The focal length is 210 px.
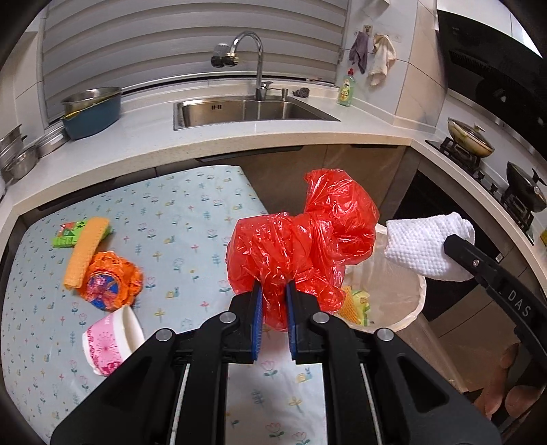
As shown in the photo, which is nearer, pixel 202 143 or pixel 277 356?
pixel 277 356

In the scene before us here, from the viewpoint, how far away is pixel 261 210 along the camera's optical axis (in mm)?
384

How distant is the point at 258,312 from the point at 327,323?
0.03 m

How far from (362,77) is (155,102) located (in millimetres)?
1070

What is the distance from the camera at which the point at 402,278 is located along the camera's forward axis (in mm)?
382

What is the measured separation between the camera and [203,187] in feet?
1.38

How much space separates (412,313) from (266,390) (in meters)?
0.26

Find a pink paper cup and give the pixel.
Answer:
(109, 342)

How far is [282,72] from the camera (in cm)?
93.7

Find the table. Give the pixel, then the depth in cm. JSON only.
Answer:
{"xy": [178, 212], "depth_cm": 35.9}

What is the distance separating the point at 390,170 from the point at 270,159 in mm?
650

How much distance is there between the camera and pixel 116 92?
1.672ft

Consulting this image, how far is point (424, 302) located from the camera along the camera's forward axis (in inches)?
11.10

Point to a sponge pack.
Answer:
[83,239]

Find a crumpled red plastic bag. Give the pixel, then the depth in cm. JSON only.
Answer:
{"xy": [301, 239], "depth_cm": 12.9}

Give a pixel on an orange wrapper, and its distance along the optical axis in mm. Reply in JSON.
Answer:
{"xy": [111, 284], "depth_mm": 226}

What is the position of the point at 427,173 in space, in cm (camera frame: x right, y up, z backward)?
(69.5, 22.2, -75.6)

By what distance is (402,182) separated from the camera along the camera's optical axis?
2.972ft

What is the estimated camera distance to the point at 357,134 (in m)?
0.62

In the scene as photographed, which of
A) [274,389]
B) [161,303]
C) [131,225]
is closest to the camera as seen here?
[274,389]

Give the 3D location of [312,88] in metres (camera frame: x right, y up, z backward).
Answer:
(0.219, 0.762, -1.018)

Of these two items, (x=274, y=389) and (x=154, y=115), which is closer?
(x=274, y=389)
